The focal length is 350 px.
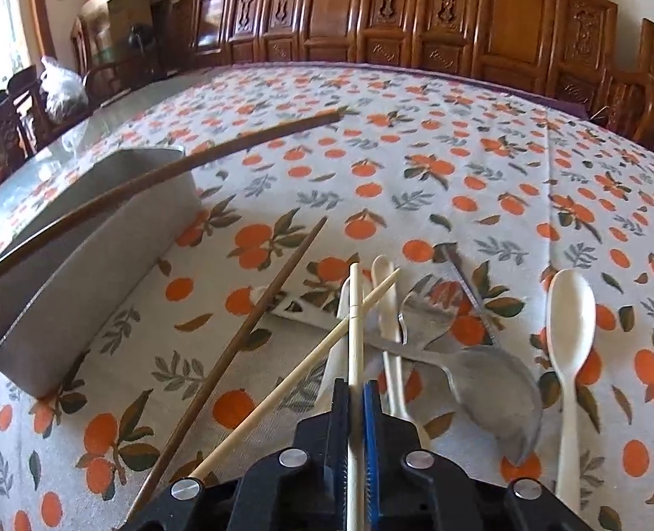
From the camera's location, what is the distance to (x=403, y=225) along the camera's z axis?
239mm

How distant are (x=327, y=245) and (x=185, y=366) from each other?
4.61 inches

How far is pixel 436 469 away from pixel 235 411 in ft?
0.362

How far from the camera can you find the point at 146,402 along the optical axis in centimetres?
15.6

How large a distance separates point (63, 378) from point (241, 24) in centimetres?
174.3

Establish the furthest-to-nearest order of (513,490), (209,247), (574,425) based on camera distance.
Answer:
(209,247), (574,425), (513,490)

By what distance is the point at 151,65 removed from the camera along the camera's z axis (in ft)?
4.997

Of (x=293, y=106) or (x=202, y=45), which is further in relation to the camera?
(x=202, y=45)

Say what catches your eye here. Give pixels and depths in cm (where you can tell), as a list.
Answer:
- tray (93,275): 18.3 cm
- pale bamboo chopstick (354,331)
- cream spoon (570,331): 15.3 cm
- metal spoon (492,381): 13.6 cm

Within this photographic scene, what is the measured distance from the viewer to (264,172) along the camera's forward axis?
31.3 centimetres

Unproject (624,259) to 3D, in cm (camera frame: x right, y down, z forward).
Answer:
(23.6, -1.4, 20.2)

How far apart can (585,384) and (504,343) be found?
5.4 centimetres

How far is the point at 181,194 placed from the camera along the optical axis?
242 mm

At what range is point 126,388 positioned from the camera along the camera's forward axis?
0.532 feet

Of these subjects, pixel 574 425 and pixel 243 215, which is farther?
pixel 243 215

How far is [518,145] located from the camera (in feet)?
1.123

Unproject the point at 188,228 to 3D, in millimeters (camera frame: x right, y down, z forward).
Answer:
(-111, -31, 261)

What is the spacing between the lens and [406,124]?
381 mm
